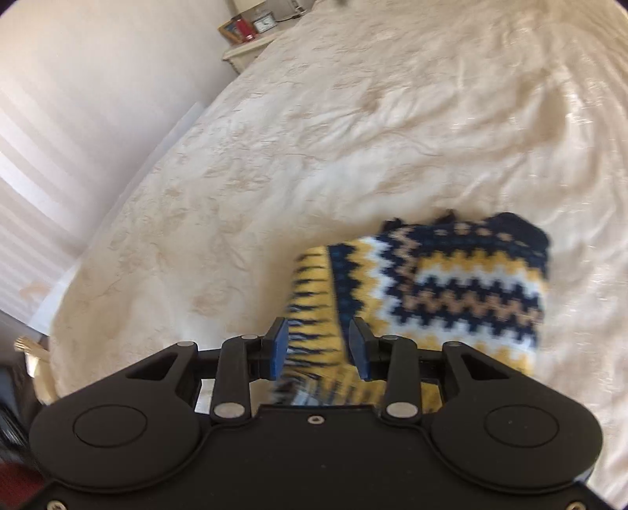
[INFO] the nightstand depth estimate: 1249 mm
